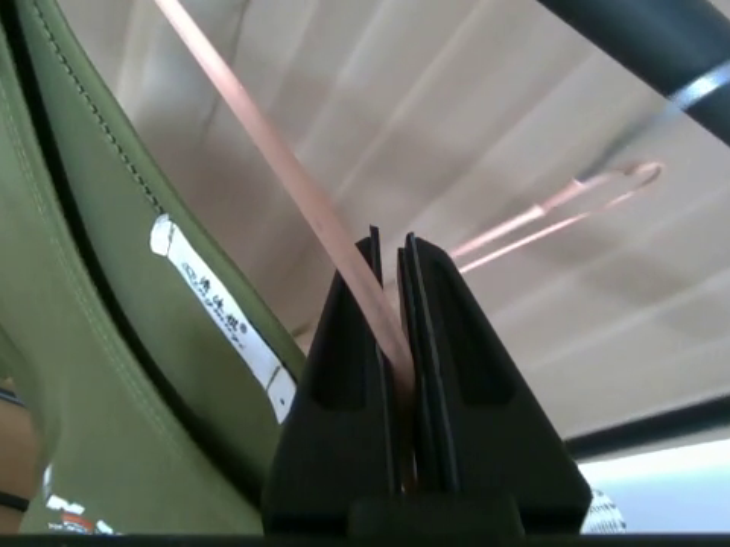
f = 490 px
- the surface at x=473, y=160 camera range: 65 cm
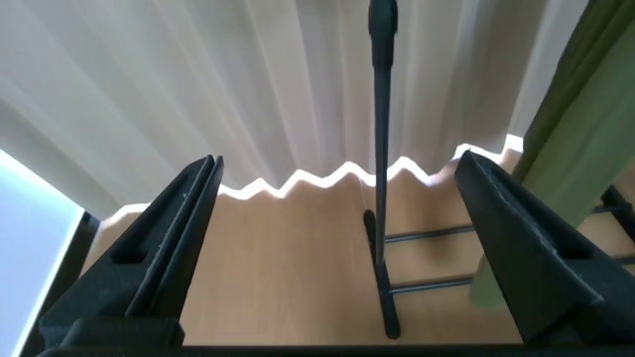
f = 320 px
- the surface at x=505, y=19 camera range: 72 cm
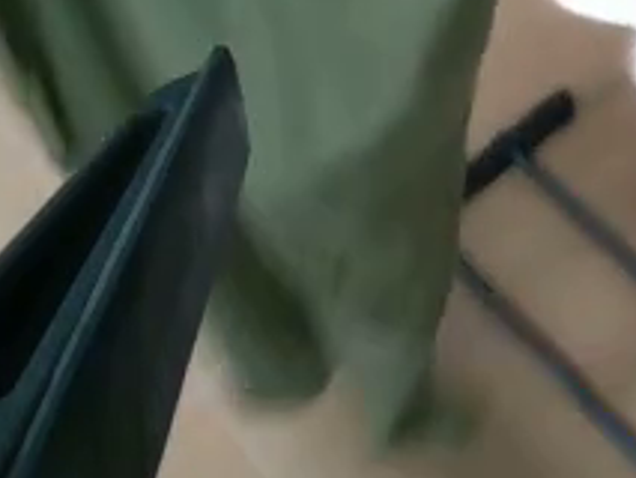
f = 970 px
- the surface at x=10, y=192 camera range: 133 cm
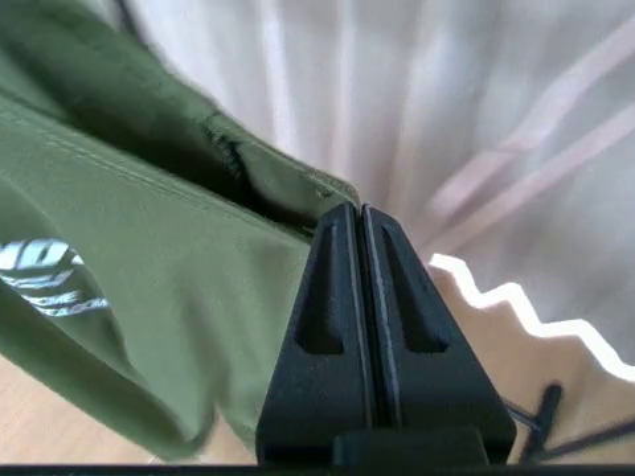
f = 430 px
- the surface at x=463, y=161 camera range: 82 cm
